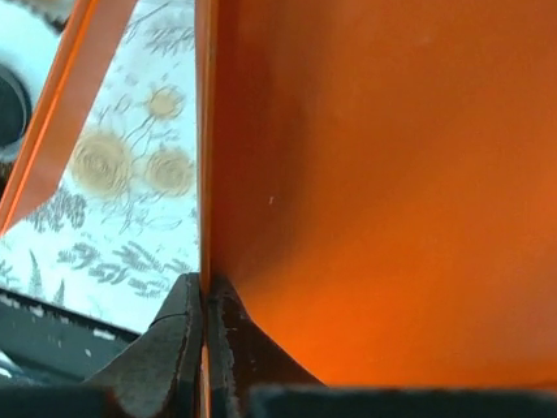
Is the surface at (86, 340) further away from the camera than the surface at (510, 141)?
[A] Yes
[B] No

A

Is the surface at (80, 1) further away from the camera than the lid at (486, 124)?
[A] Yes
[B] No

A

Is the surface at (51, 95) further away from the camera than the surface at (95, 223)?
[A] Yes
[B] No

B

